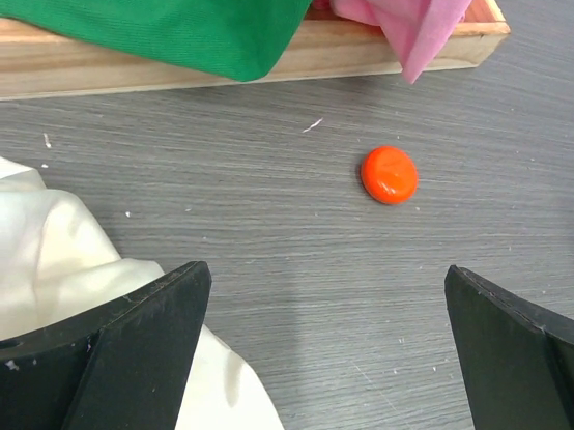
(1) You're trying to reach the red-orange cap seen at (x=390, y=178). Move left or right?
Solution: Right
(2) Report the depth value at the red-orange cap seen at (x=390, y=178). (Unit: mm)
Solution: 323mm
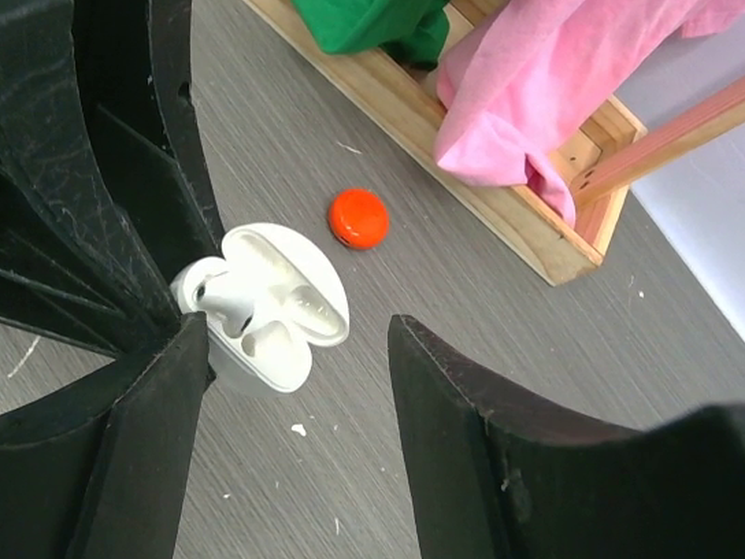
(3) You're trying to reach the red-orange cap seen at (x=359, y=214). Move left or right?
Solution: Right
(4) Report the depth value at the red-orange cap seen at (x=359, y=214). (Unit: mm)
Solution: 421mm
